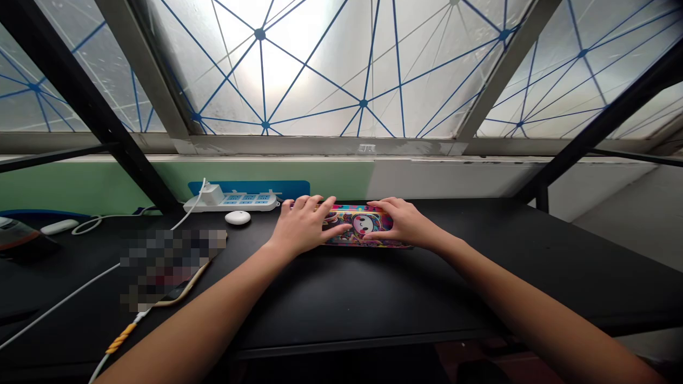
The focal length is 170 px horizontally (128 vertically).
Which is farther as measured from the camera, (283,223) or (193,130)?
(193,130)

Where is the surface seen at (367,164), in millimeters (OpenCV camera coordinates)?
(70, -104, 499)

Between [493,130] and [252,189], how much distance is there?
0.841 meters

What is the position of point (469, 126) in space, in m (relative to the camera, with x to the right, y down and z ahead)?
(0.377, -0.260, 0.560)

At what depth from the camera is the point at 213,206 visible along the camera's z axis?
41.4 centimetres

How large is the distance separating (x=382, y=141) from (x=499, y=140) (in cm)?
45.0

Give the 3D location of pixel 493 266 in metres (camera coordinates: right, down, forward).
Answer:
(0.214, 0.142, 0.275)

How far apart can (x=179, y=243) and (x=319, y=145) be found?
20.12 inches

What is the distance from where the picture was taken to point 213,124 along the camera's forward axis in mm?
412

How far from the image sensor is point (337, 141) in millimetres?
510

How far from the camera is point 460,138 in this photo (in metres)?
0.584

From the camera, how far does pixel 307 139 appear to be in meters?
0.490

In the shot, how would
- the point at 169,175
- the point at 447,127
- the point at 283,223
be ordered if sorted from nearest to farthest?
1. the point at 283,223
2. the point at 169,175
3. the point at 447,127

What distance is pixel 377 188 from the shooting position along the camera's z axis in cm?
57.4

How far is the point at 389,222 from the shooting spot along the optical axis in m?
0.360

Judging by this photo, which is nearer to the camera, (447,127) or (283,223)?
(283,223)

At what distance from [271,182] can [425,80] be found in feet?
1.755

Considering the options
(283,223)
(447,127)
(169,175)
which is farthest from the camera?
(447,127)

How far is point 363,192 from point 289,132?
329 millimetres

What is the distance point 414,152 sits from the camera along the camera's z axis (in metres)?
0.580

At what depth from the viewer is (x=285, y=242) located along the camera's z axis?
0.261 metres

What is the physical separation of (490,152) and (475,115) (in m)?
0.228
